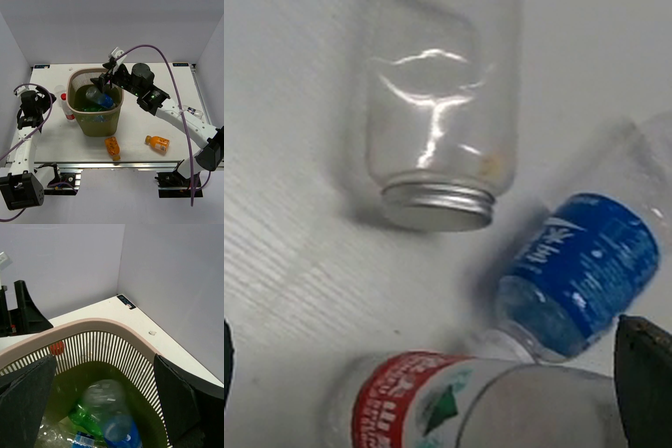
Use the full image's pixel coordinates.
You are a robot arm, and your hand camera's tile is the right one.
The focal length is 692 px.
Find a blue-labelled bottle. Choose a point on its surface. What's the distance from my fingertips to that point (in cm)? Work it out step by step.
Where the fingertips would meet: at (419, 330), depth: about 14.9 cm
Blue-labelled bottle: at (590, 260), depth: about 34.4 cm
Forward = object depth - fingertip depth = 34.4 - 14.9 = 19.5 cm
Right of the fingertips: about 7.8 cm
Down from the fingertips: about -1.3 cm
Distance = sqrt(forward^2 + right^2 + down^2) = sqrt(19.5^2 + 7.8^2 + (-1.3)^2) = 21.0 cm
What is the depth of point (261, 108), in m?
0.327
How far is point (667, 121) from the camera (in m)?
0.435
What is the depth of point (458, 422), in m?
0.229
